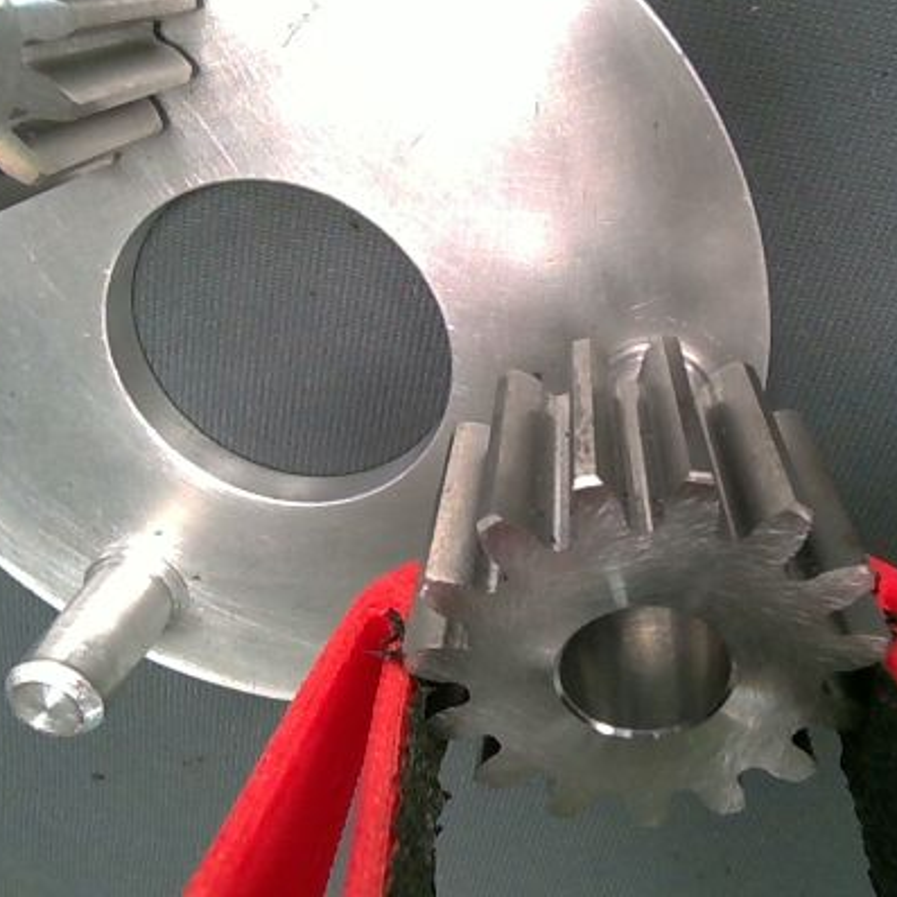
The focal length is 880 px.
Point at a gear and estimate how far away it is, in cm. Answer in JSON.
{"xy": [642, 604], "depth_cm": 7.3}
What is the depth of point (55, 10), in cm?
7.8
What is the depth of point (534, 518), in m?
0.072
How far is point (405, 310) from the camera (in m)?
0.125
